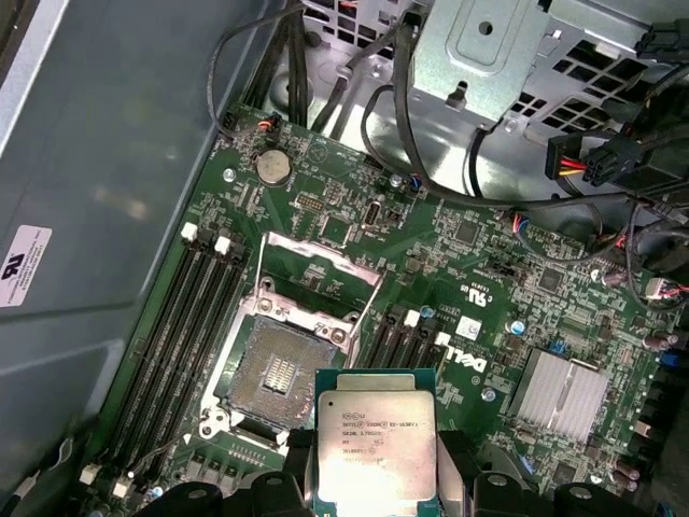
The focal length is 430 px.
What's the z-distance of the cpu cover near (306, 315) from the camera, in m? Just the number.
0.248
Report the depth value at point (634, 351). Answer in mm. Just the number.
258
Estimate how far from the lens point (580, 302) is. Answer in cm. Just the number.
25.8
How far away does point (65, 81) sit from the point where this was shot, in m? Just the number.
0.132
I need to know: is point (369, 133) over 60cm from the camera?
Nope.
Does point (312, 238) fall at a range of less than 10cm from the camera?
Nope.
